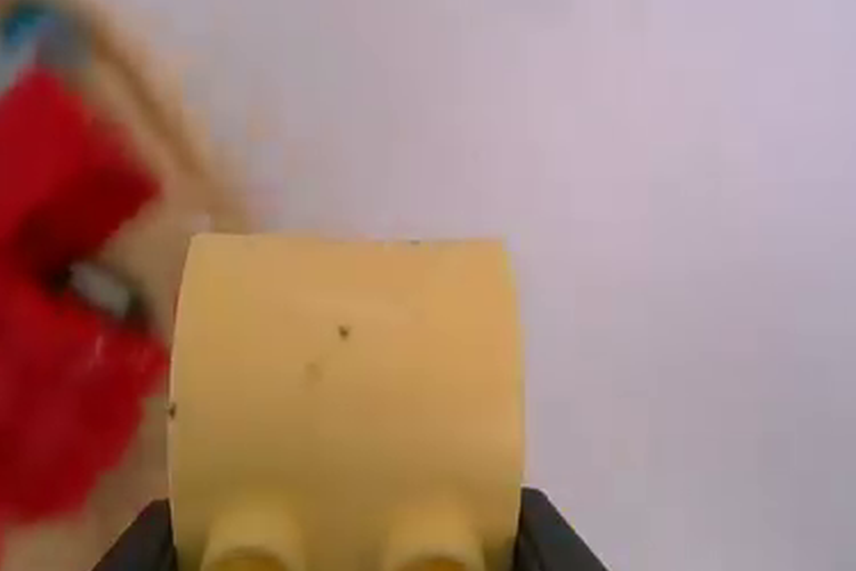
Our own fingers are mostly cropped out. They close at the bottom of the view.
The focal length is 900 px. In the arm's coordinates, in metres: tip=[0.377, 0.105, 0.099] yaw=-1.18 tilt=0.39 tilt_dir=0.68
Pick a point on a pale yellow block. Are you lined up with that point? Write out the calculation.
Pale yellow block: at (348, 421)
Where the gripper would land: (343, 546)
Gap right in the image ≈ 0.002 m
Gap up in the image ≈ 0.019 m
Image right, in the arm's axes = (cos(yaw), sin(yaw)) = (cos(-1.18), sin(-1.18)) = (0.381, -0.925)
Image up, in the arm's axes = (-sin(yaw), cos(yaw)) = (0.925, 0.381)
Move = gap right · image right + gap up · image up = 0.002 · (0.381, -0.925) + 0.019 · (0.925, 0.381) = (0.018, 0.005) m
New position = tip + move = (0.377, 0.105) + (0.018, 0.005) = (0.395, 0.110) m
Distance to move = √(0.018² + 0.005²) = 0.019 m
Lined up (within 0.02 m)? 0.019 < 0.02, so yes
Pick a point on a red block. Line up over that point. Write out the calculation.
Red block: at (49, 181)
Where the gripper would land: (343, 546)
Gap right in the image ≈ -0.075 m
Gap up in the image ≈ 0.036 m
Image right, in the arm's axes = (cos(yaw), sin(yaw)) = (cos(-1.18), sin(-1.18)) = (0.381, -0.925)
Image up, in the arm's axes = (-sin(yaw), cos(yaw)) = (0.925, 0.381)
Move = gap right · image right + gap up · image up = -0.075 · (0.381, -0.925) + 0.036 · (0.925, 0.381) = (0.005, 0.083) m
New position = tip + move = (0.377, 0.105) + (0.005, 0.083) = (0.382, 0.188) m
Distance to move = √(0.005² + 0.083²) = 0.083 m
Lined up before moving (within 0.02 m)? 0.083 ≥ 0.02, so no
